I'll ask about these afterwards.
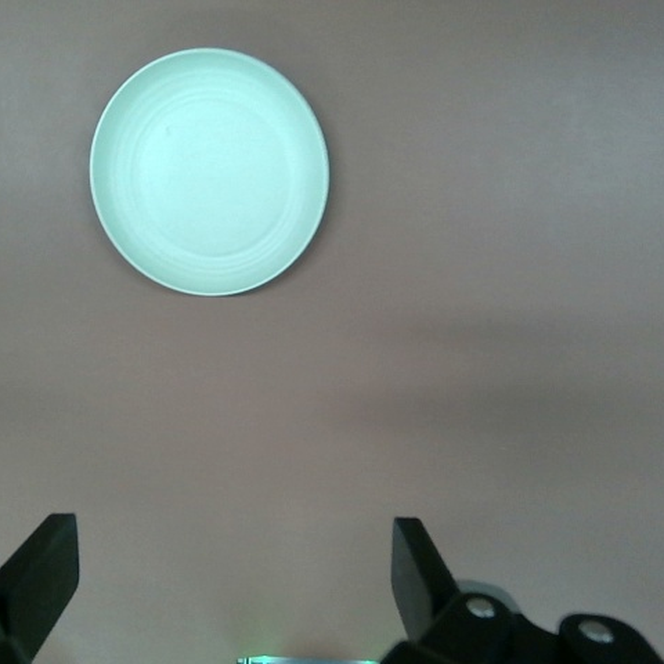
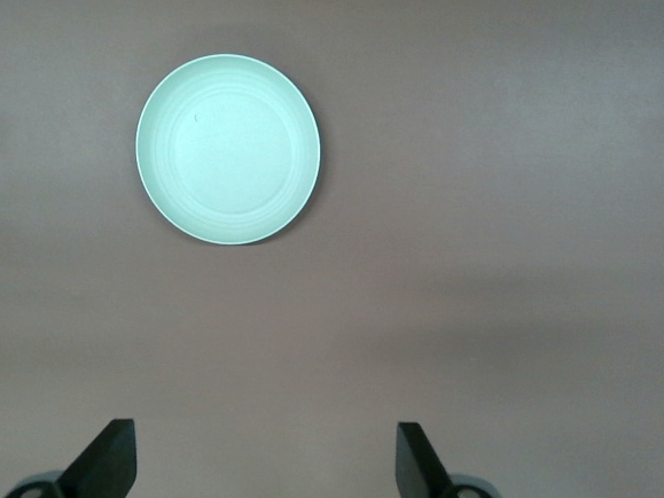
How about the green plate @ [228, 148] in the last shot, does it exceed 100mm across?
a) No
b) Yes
b)

